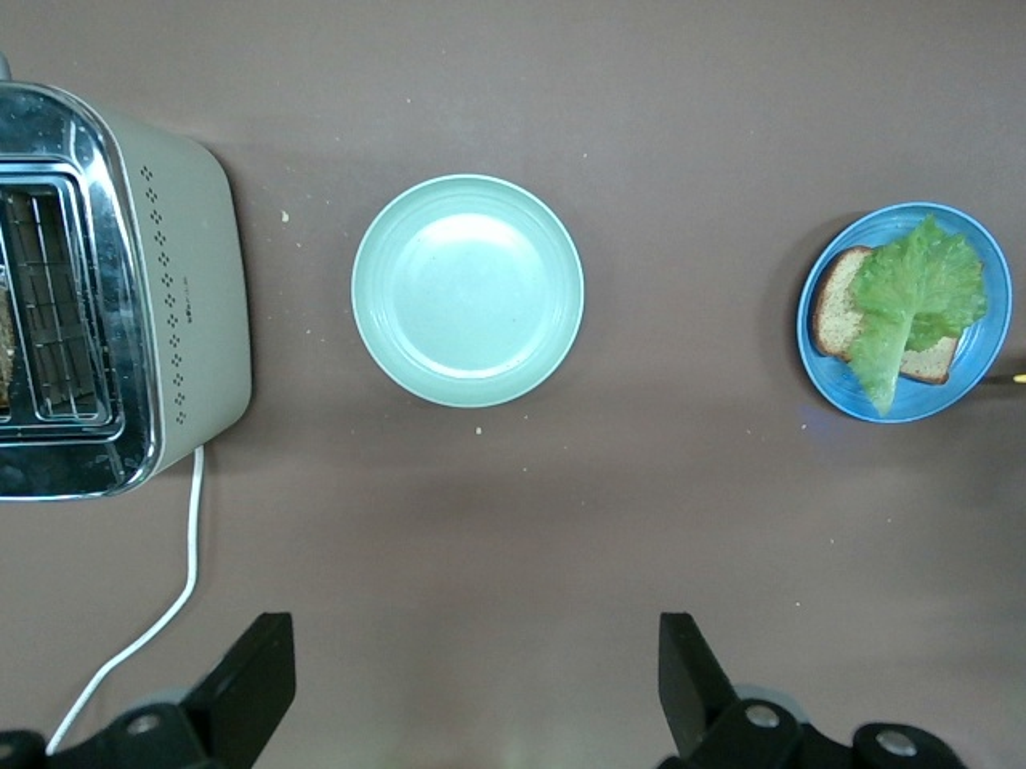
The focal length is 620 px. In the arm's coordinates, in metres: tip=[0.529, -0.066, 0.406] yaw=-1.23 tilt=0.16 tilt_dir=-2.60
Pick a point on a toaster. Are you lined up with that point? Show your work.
Toaster: pixel (125, 321)
Spot straight below the gripper: (492, 352)
Offset right in the image ≈ -0.217 m
Offset up in the image ≈ 0.057 m
Image right, in the arm's axes = (cos(yaw), sin(yaw)) = (cos(-1.23), sin(-1.23)) = (0.334, -0.942)
Image up, in the arm's axes = (-sin(yaw), cos(yaw)) = (0.942, 0.334)
Move = offset right × image right + offset up × image up = -0.217 × (0.334, -0.942) + 0.057 × (0.942, 0.334) = (-0.019, 0.223) m
Target = tip + move = (0.529, -0.066) + (-0.019, 0.223) = (0.510, 0.157) m
Length of the move = √((-0.019)² + 0.223²) = 0.224 m
Lined up (within 0.02 m)? 0.224 ≥ 0.02, so no
